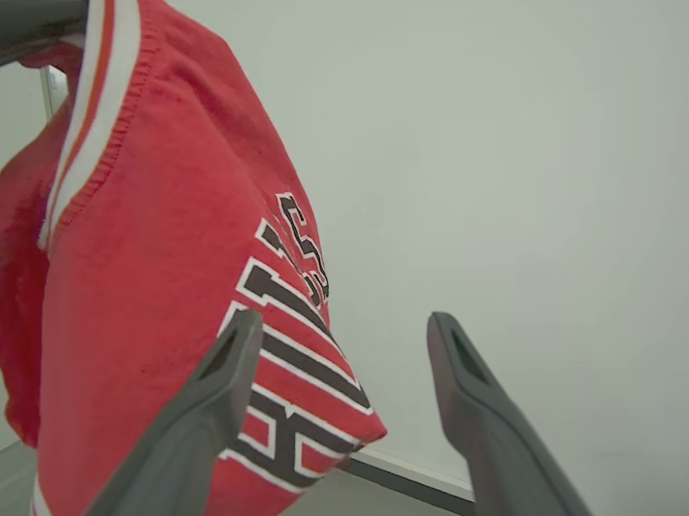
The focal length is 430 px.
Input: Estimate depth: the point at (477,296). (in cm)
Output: 62.4 cm
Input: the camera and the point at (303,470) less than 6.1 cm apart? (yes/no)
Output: No
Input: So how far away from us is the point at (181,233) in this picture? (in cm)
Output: 14.1 cm
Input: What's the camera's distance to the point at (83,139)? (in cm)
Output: 14.2 cm
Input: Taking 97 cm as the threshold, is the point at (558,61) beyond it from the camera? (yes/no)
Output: No
